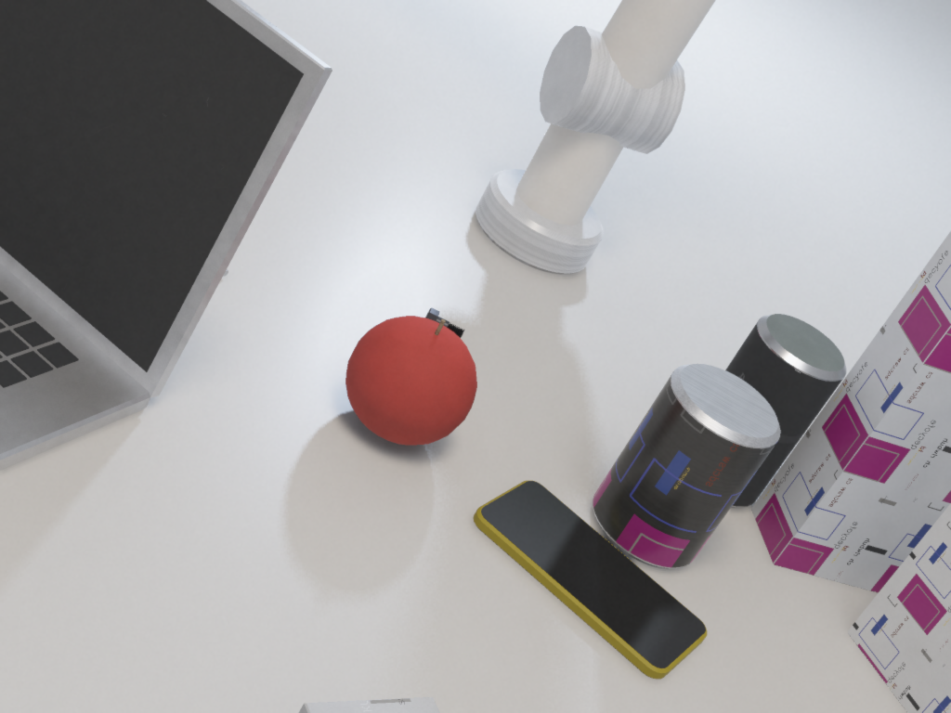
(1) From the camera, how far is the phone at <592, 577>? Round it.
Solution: I'd estimate 35 inches.
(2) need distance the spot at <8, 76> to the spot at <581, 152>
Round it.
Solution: Roughly 18 inches in a straight line.
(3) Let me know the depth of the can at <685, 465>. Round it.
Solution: 36 inches.
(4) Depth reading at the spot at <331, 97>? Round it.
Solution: That's 50 inches.
